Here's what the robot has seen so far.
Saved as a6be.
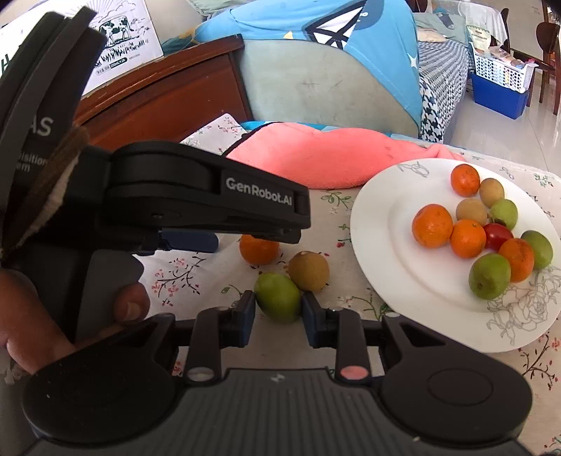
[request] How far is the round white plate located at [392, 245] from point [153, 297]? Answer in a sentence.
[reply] Point [153, 297] lies at a distance from the round white plate located at [392, 245] of about 20.5 cm.
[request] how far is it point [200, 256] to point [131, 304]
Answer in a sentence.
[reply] A straight line from point [200, 256] to point [131, 304] would be 12.8 cm long.
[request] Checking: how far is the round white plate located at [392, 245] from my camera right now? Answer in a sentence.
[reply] As far as I can tell, the round white plate located at [392, 245] is 18.5 cm from the camera.
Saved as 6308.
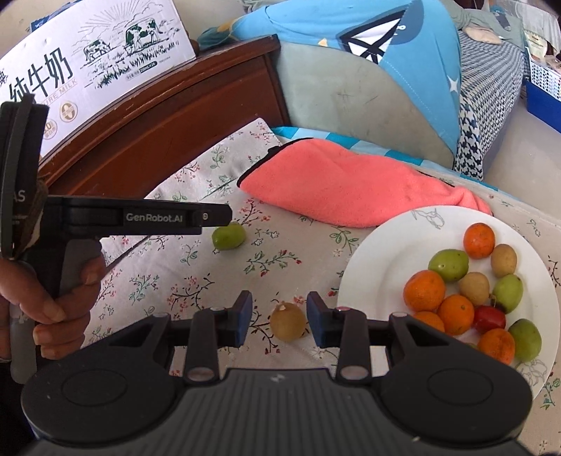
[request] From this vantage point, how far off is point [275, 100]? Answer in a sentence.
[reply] Point [275, 100] has a depth from the camera of 45.0 cm.
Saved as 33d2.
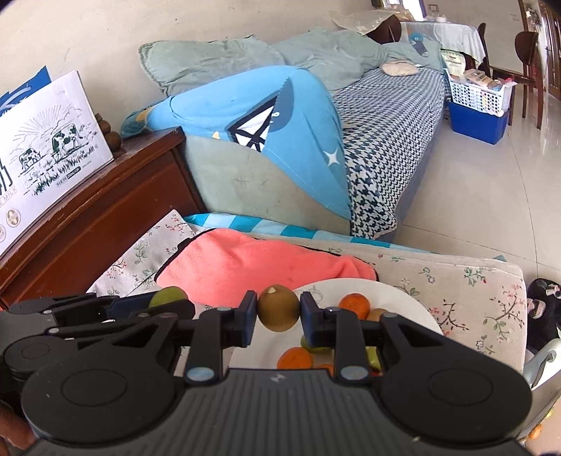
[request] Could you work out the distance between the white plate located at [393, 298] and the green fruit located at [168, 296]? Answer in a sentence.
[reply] distance from the white plate located at [393, 298] to the green fruit located at [168, 296] is roughly 21.5 cm
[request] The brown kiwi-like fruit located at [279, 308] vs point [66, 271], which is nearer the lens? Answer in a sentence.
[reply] When the brown kiwi-like fruit located at [279, 308] and point [66, 271] are compared by distance to the camera, the closer is the brown kiwi-like fruit located at [279, 308].
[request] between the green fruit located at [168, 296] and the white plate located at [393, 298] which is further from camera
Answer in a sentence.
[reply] Of the green fruit located at [168, 296] and the white plate located at [393, 298], the one with the larger depth is the white plate.
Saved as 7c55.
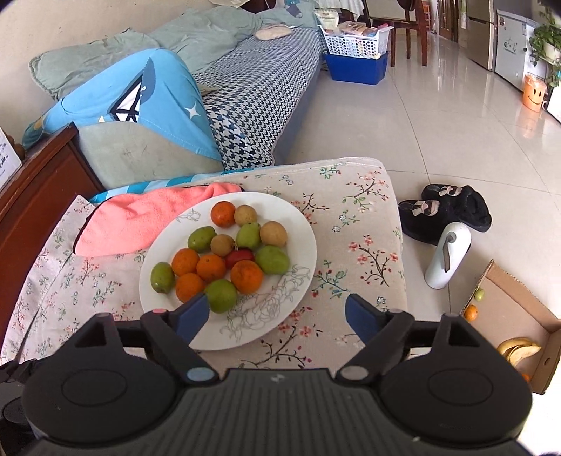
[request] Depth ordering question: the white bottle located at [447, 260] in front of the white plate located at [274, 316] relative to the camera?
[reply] Nope
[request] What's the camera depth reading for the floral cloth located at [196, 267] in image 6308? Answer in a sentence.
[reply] The distance between the camera and the floral cloth located at [196, 267] in image 6308 comes out to 27.9 cm.
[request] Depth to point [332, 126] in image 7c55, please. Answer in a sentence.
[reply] The depth of point [332, 126] in image 7c55 is 110.5 cm.
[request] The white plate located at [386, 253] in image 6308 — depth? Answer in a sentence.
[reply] The picture puts the white plate located at [386, 253] in image 6308 at a depth of 21.4 cm.
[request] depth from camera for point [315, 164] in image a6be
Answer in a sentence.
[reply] Point [315, 164] in image a6be sits 26.8 cm from the camera.
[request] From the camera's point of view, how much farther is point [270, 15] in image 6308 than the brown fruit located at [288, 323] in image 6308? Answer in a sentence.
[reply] Compared with the brown fruit located at [288, 323] in image 6308, point [270, 15] in image 6308 is farther from the lens by 15.3 cm.
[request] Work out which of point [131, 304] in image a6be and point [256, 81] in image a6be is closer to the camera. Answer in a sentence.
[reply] Between point [131, 304] in image a6be and point [256, 81] in image a6be, the lens is nearest to point [131, 304] in image a6be.
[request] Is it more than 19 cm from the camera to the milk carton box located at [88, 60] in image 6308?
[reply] Yep
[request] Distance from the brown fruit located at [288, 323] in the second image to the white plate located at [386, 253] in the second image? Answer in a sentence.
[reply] The distance separating the white plate located at [386, 253] in the second image and the brown fruit located at [288, 323] in the second image is roughly 10.5 cm.
